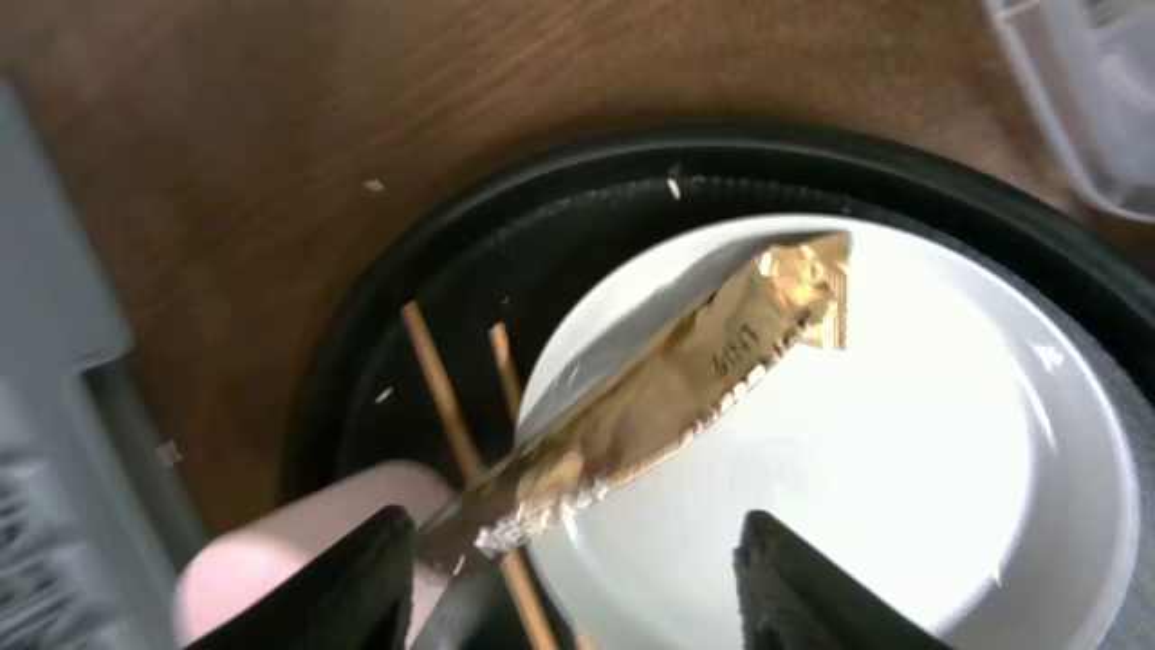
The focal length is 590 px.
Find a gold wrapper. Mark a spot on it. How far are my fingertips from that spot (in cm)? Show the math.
Where the fingertips would meet: at (571, 539), depth ≈ 9.5 cm
Gold wrapper: at (776, 307), depth ≈ 17.9 cm
Ahead = object depth - fingertip depth = 17.9 - 9.5 = 8.4 cm
Right of the fingertips ≈ 6.3 cm
Down from the fingertips ≈ -4.0 cm
Distance = √(ahead² + right² + down²) = √(8.4² + 6.3² + (-4.0)²) = 11.2 cm
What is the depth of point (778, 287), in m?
0.179
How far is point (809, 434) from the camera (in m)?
0.203
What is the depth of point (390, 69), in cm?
23.4
